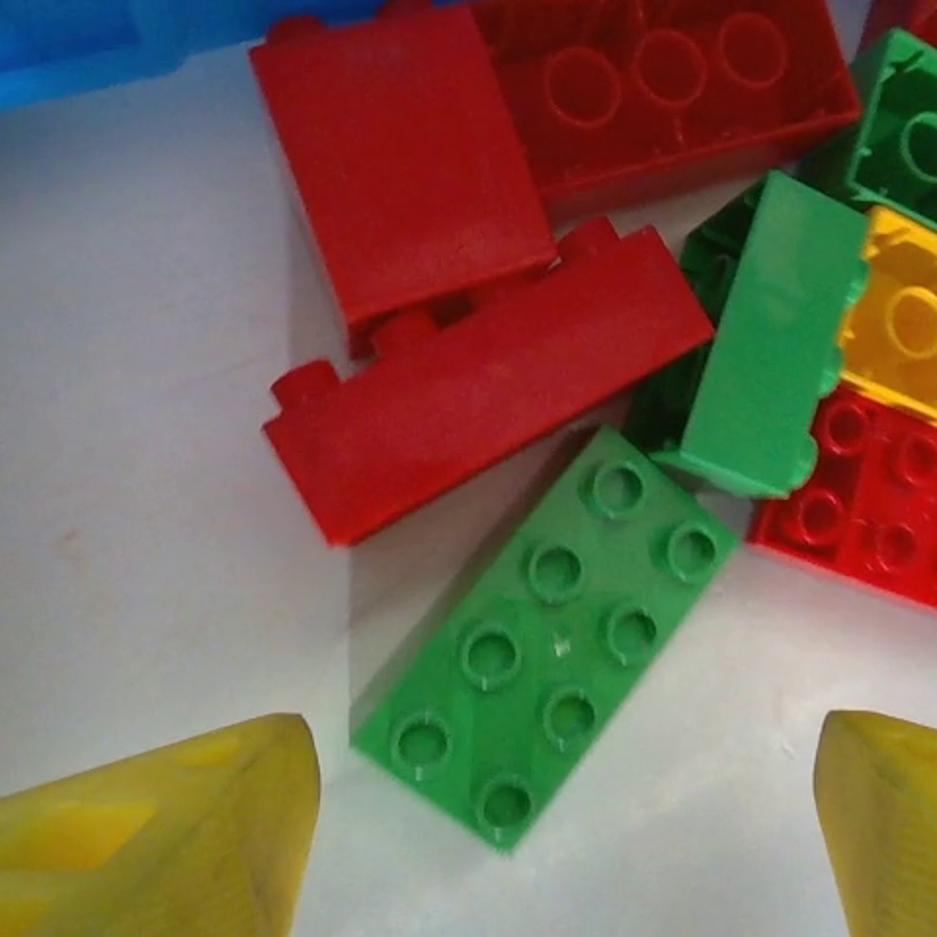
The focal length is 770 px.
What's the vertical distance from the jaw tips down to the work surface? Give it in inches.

1.8 in

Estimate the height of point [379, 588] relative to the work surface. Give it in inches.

0.0 in

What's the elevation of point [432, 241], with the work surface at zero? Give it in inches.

1.2 in

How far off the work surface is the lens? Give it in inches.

5.4 in

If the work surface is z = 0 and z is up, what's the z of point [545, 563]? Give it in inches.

0.8 in

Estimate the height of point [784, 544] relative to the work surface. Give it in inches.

0.7 in

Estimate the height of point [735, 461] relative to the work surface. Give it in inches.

1.2 in

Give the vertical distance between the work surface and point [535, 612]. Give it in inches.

0.8 in

